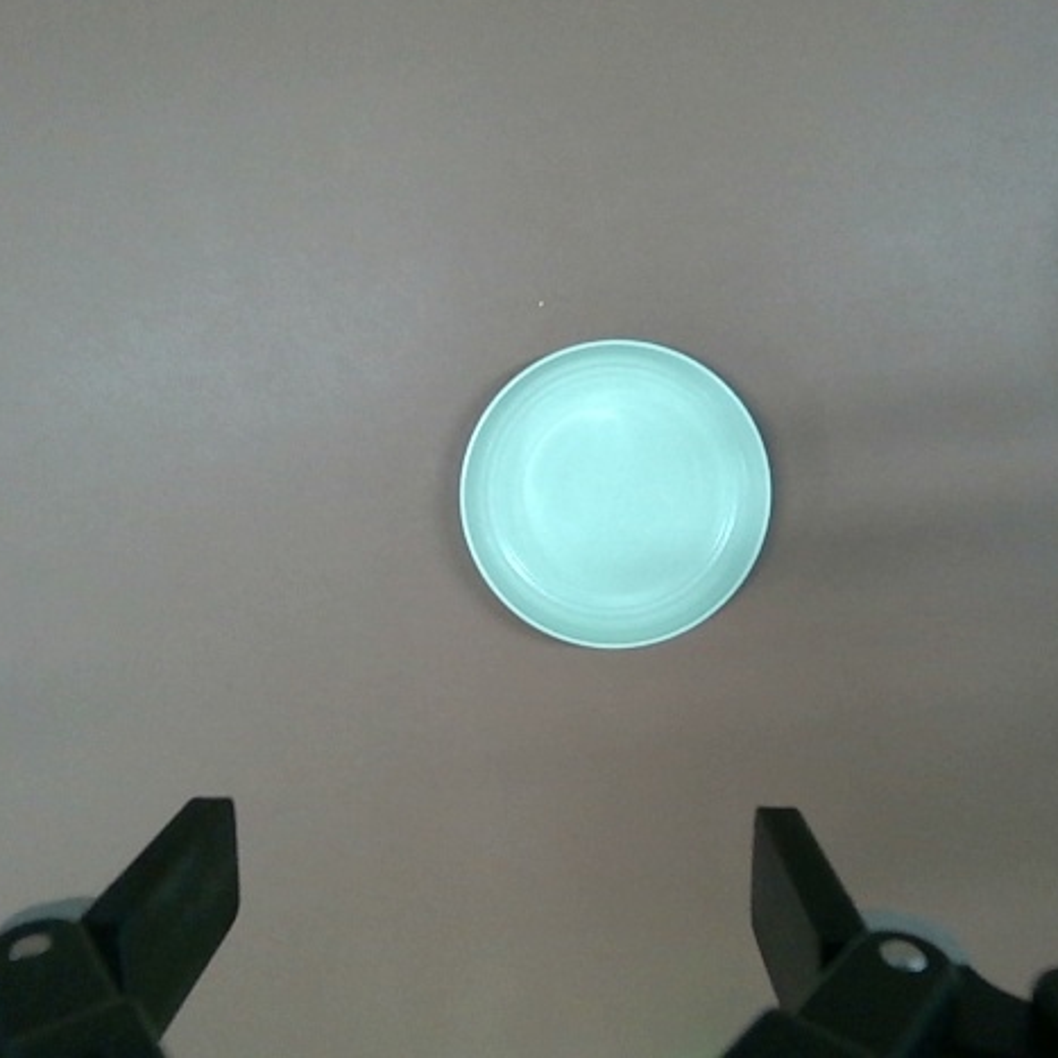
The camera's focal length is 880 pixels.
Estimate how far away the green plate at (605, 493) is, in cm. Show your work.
Real span ≈ 18.5 cm
Edges: (461, 493), (769, 493)
Span in the image = 769 - 461 = 308 px
Distance = focal length × real span / span in the image = 880 × 18.5 / 308 = 52.9 cm
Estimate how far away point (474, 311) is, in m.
0.529
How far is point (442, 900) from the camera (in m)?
0.586
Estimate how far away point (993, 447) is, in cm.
52.6
